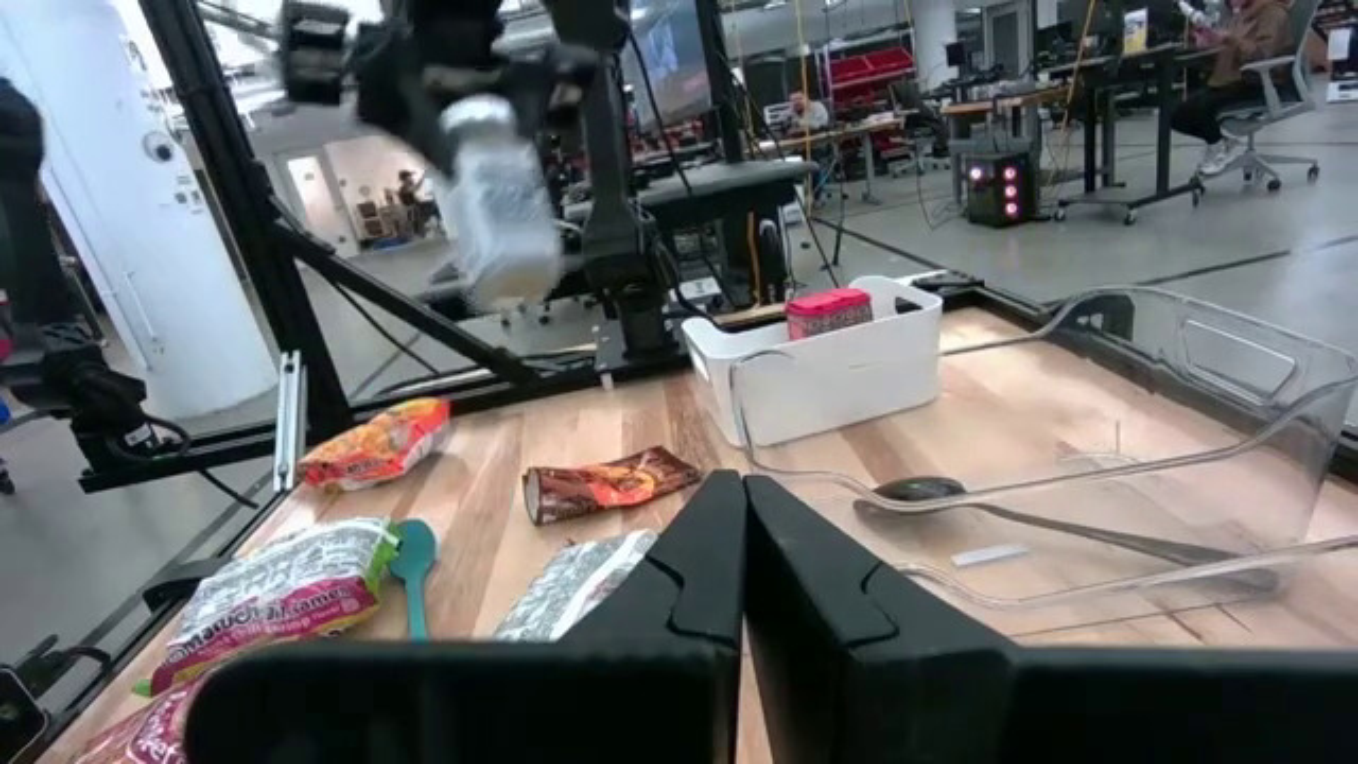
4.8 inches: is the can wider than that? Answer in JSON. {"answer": false}
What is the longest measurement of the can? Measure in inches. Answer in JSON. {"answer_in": 4.7}
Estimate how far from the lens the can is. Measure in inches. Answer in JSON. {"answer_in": 14.3}
